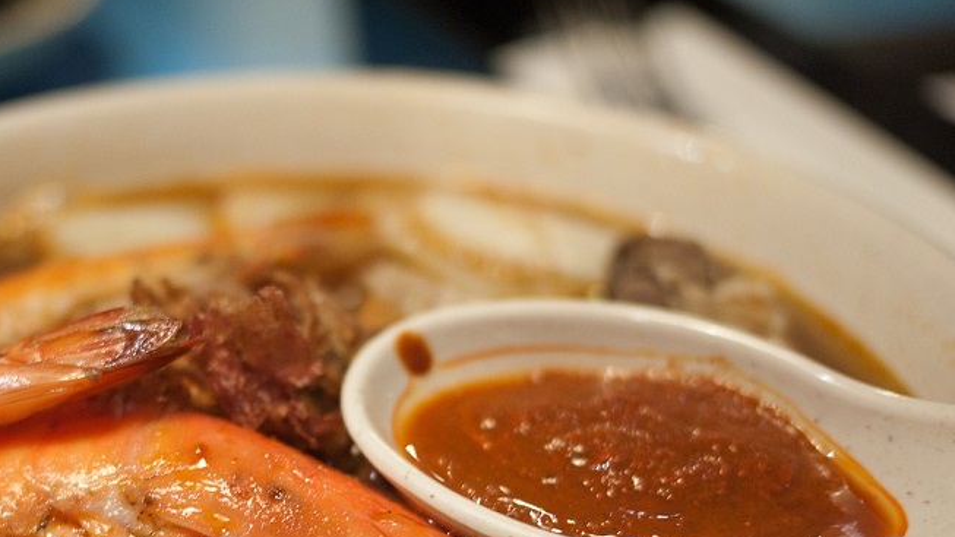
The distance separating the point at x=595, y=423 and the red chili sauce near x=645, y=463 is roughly 1.0 cm.
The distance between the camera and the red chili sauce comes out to 18.7 cm.
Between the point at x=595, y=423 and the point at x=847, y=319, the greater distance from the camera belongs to the point at x=847, y=319.
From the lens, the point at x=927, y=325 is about 21.7 cm away.
